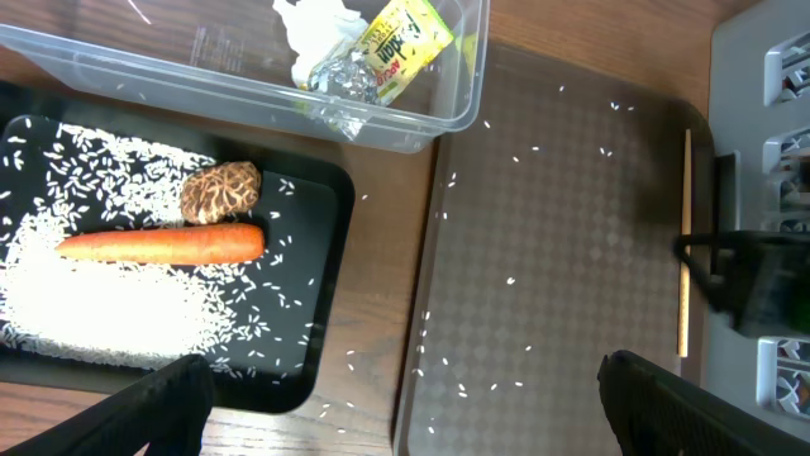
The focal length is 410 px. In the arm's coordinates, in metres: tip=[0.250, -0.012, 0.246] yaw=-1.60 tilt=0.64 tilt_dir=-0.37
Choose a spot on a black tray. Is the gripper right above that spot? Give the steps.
Black tray: at (318, 318)
Going straight down, the gripper lands at: (331, 310)
Offset right in the picture ≈ -0.010 m
Offset up in the picture ≈ -0.006 m
Picture right, in the arm's axes = (cos(yaw), sin(yaw)) = (cos(-1.60), sin(-1.60)) = (-0.029, -1.000)
Picture up, in the arm's axes = (-sin(yaw), cos(yaw)) = (1.000, -0.029)
Move = offset right × picture right + offset up × picture up = -0.010 × (-0.029, -1.000) + (-0.006) × (1.000, -0.029) = (-0.006, 0.010) m
New position = tip + move = (0.250, -0.012) + (-0.006, 0.010) = (0.244, -0.002) m
Distance to move = √((-0.006)² + 0.010²) = 0.012 m
Lined up (within 0.02 m)? 0.012 < 0.02, so yes
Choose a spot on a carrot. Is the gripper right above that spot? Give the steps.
Carrot: at (166, 245)
Going straight down, the gripper lands at: (331, 310)
Offset right in the picture ≈ -0.120 m
Offset up in the picture ≈ 0.047 m
Picture right, in the arm's axes = (cos(yaw), sin(yaw)) = (cos(-1.60), sin(-1.60)) = (-0.029, -1.000)
Picture up, in the arm's axes = (-sin(yaw), cos(yaw)) = (1.000, -0.029)
Move = offset right × picture right + offset up × picture up = -0.120 × (-0.029, -1.000) + 0.047 × (1.000, -0.029) = (0.050, 0.119) m
New position = tip + move = (0.250, -0.012) + (0.050, 0.119) = (0.300, 0.107) m
Distance to move = √(0.050² + 0.119²) = 0.129 m
Lined up (within 0.02 m)? 0.129 ≥ 0.02, so no
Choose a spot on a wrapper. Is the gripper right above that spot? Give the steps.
Wrapper: at (332, 63)
Going straight down, the gripper lands at: (331, 310)
Offset right in the picture ≈ -0.009 m
Offset up in the picture ≈ 0.188 m
Picture right, in the arm's axes = (cos(yaw), sin(yaw)) = (cos(-1.60), sin(-1.60)) = (-0.029, -1.000)
Picture up, in the arm's axes = (-sin(yaw), cos(yaw)) = (1.000, -0.029)
Move = offset right × picture right + offset up × picture up = -0.009 × (-0.029, -1.000) + 0.188 × (1.000, -0.029) = (0.188, 0.004) m
New position = tip + move = (0.250, -0.012) + (0.188, 0.004) = (0.438, -0.008) m
Distance to move = √(0.188² + 0.004²) = 0.188 m
Lined up (within 0.02 m)? 0.188 ≥ 0.02, so no
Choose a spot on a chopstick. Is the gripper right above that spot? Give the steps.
Chopstick: at (686, 215)
Going straight down, the gripper lands at: (331, 310)
Offset right in the picture ≈ 0.358 m
Offset up in the picture ≈ 0.096 m
Picture right, in the arm's axes = (cos(yaw), sin(yaw)) = (cos(-1.60), sin(-1.60)) = (-0.029, -1.000)
Picture up, in the arm's axes = (-sin(yaw), cos(yaw)) = (1.000, -0.029)
Move = offset right × picture right + offset up × picture up = 0.358 × (-0.029, -1.000) + 0.096 × (1.000, -0.029) = (0.086, -0.361) m
New position = tip + move = (0.250, -0.012) + (0.086, -0.361) = (0.336, -0.373) m
Distance to move = √(0.086² + (-0.361)²) = 0.371 m
Lined up (within 0.02 m)? 0.371 ≥ 0.02, so no
